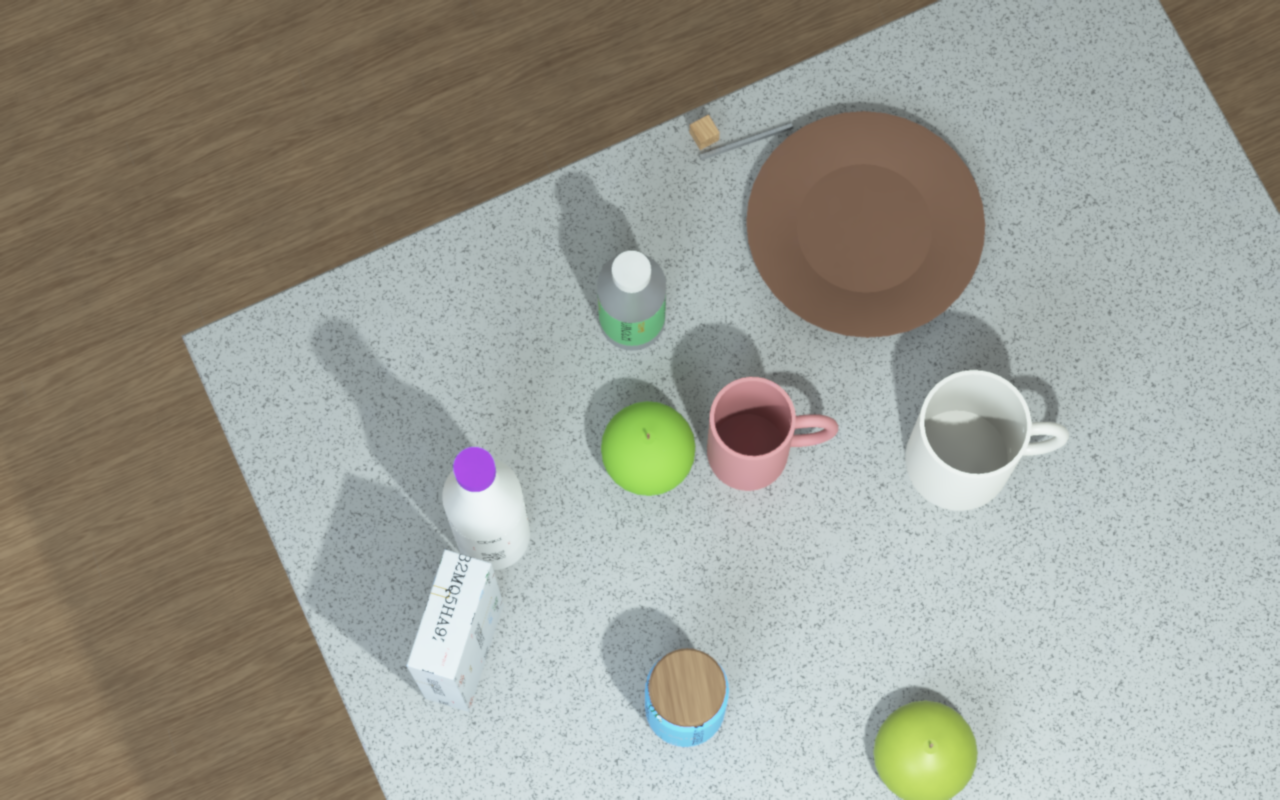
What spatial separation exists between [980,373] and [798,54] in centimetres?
114.3

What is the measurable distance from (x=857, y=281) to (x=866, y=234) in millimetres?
42

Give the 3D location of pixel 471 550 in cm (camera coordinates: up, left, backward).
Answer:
(-11.7, 13.1, -198.2)

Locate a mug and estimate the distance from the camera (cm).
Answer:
(973, 440), 206.9 cm

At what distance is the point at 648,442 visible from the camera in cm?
200.1

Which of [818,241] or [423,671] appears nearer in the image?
[423,671]

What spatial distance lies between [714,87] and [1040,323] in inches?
39.75

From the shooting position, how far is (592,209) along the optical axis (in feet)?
6.973

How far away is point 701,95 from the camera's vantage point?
302.7 centimetres

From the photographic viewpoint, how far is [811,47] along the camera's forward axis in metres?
3.042

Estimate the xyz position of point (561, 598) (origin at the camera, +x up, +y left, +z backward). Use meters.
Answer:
(-0.159, 0.063, -2.040)

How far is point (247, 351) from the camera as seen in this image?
6.870 feet

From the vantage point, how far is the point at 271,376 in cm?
208.9

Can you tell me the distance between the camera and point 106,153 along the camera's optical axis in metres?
3.010

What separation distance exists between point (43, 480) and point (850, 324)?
1.195 meters

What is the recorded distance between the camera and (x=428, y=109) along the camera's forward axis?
302.3 centimetres
